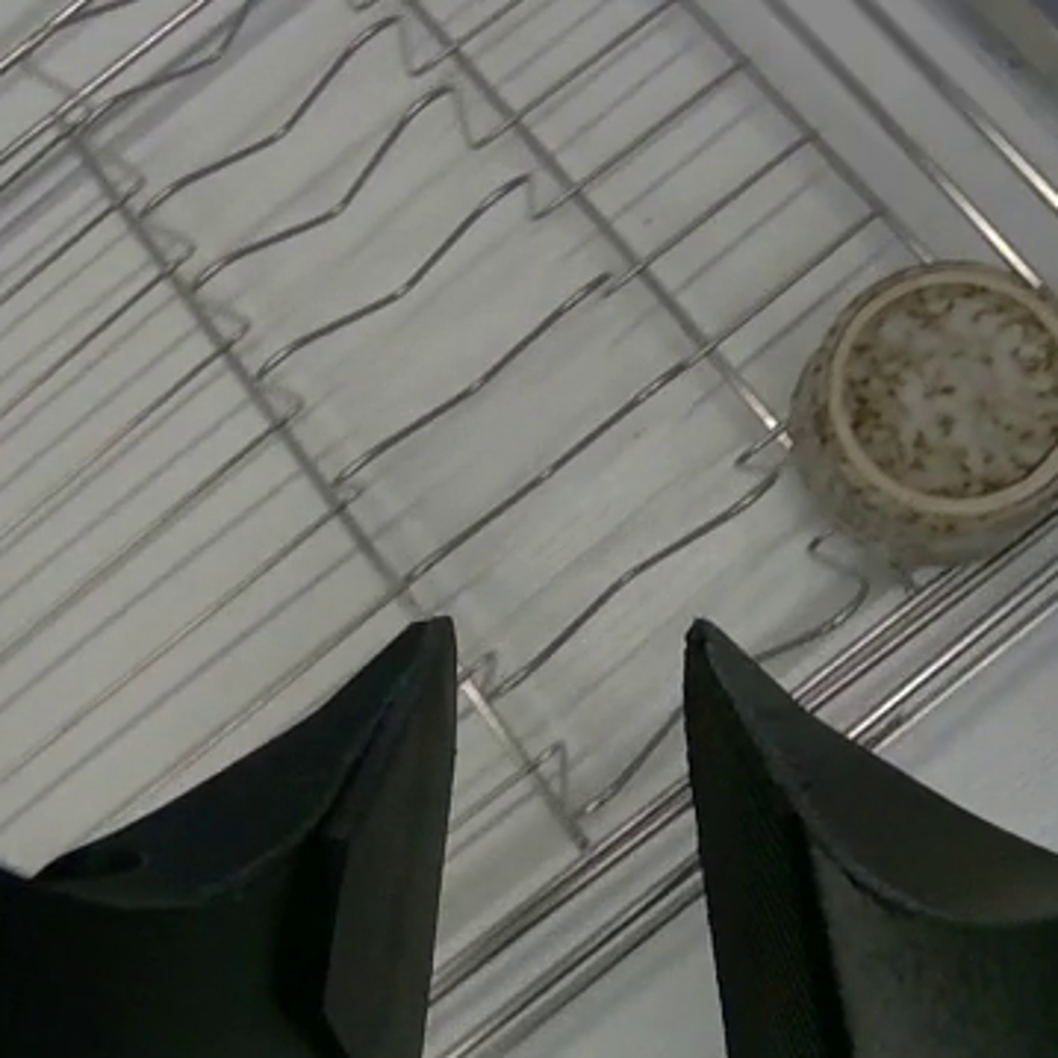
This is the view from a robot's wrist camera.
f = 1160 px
Q1. If only the left half of the picture were blacked out, would the speckled cream cup be mostly blacked out too?
A1. no

Q2. Suppose the speckled cream cup gets nudged to the right in the picture; would it end up more centred?
A2. no

